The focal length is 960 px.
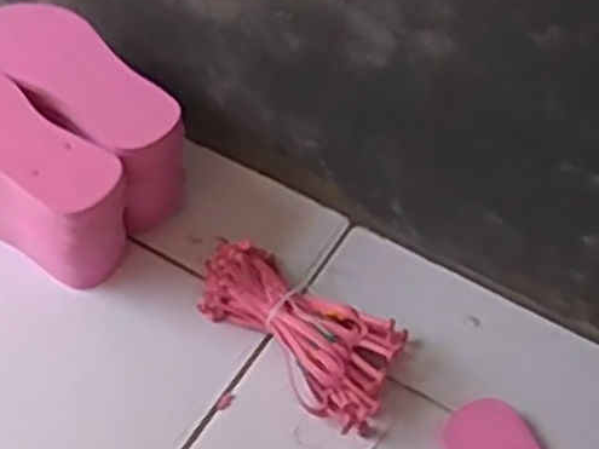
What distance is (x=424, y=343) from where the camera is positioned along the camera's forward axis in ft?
2.891

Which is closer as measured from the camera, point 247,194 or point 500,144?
point 500,144

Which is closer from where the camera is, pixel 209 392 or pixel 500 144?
pixel 500 144

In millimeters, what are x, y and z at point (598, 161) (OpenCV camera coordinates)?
(231, -49, 737)

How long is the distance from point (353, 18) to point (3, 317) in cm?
44.1

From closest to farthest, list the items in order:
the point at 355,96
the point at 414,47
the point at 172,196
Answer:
1. the point at 414,47
2. the point at 355,96
3. the point at 172,196

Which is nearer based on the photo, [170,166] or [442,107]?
[442,107]

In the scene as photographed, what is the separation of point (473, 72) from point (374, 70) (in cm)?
9.5

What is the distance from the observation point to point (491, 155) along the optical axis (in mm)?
795

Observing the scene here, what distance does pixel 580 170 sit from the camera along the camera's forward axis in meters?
0.752

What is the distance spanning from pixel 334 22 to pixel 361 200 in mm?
213

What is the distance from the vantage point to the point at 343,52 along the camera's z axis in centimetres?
81.1

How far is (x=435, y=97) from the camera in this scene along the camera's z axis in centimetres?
78.5

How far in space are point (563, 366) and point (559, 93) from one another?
27.6 centimetres

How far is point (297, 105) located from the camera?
0.896 m

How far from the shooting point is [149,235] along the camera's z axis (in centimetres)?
96.7

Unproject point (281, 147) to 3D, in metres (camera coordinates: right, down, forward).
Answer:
(-0.018, -0.077, 0.960)

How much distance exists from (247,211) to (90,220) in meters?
0.184

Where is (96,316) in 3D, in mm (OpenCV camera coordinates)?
(-193, 88, 926)

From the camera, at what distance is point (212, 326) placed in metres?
0.904

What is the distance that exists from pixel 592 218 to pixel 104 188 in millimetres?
408

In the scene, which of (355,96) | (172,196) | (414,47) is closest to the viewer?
(414,47)

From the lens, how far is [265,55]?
2.875 feet
